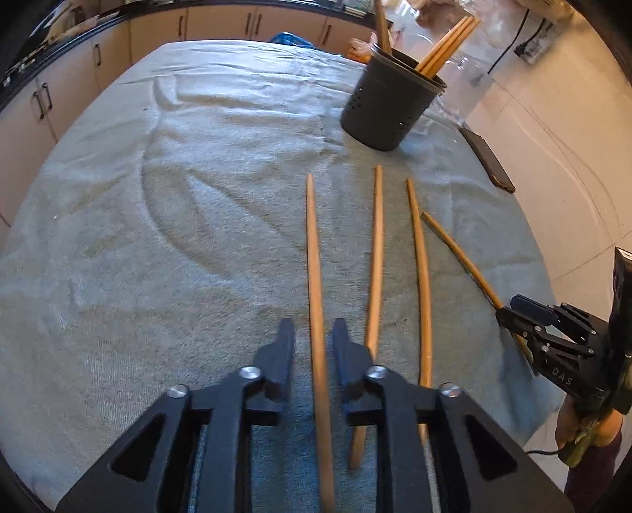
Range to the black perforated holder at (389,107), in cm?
18.4 cm
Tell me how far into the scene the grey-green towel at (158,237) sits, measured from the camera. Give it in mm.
128 mm
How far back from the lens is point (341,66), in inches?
13.7 in
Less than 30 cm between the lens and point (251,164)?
yes
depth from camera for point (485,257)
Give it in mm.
216 mm
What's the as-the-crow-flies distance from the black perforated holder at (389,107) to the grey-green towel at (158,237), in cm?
21.8 cm
